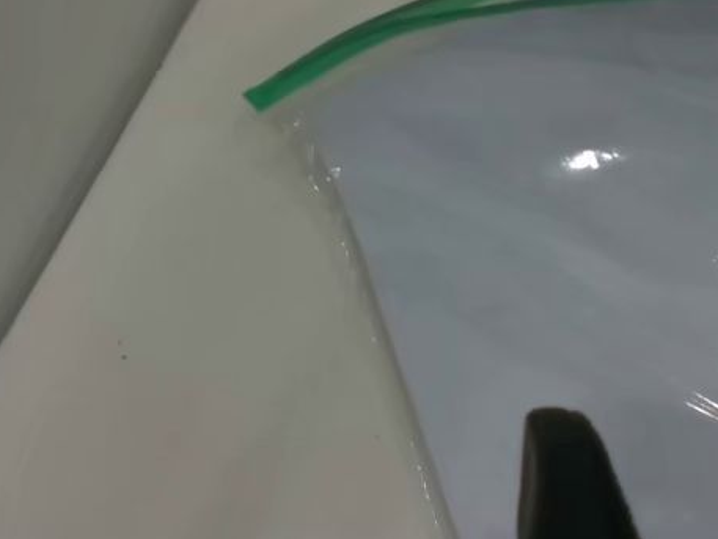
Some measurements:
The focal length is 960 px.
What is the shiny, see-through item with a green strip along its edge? A clear plastic zip bag
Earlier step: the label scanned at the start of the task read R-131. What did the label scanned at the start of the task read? The label read R-131.
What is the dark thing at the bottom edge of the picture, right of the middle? It looks like a black finger of the gripper.
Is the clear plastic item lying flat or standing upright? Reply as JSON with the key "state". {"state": "lying flat"}
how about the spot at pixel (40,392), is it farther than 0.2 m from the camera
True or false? True.
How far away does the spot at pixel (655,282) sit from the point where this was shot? 0.35 m.
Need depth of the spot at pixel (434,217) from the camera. 0.38 m.
